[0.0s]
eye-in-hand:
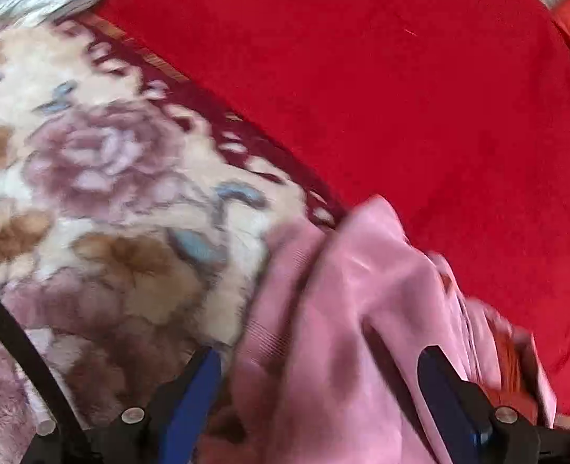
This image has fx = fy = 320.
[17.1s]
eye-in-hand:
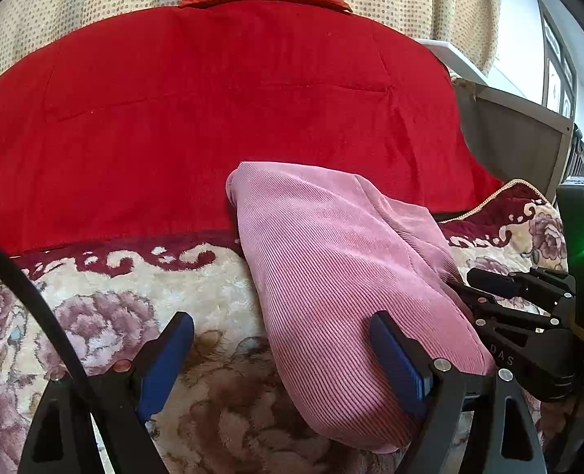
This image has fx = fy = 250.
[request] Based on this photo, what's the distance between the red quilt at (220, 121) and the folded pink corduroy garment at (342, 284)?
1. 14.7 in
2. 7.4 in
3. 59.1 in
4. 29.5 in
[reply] 1
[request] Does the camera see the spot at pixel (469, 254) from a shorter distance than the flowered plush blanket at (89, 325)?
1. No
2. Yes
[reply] 1
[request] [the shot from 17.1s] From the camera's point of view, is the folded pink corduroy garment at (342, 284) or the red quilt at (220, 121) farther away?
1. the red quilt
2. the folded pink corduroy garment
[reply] 1
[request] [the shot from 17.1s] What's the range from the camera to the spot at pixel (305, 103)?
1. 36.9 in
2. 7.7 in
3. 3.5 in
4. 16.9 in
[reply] 4
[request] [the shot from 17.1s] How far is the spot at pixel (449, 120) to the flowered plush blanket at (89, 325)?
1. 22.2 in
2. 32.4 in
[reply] 2
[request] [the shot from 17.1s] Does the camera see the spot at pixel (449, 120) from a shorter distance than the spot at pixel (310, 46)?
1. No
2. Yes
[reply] 1
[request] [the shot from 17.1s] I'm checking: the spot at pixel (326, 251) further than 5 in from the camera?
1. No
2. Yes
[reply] 2
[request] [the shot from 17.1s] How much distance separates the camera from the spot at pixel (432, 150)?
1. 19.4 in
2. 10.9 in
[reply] 1
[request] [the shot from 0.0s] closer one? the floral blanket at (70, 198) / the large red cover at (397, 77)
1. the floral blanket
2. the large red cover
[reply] 1
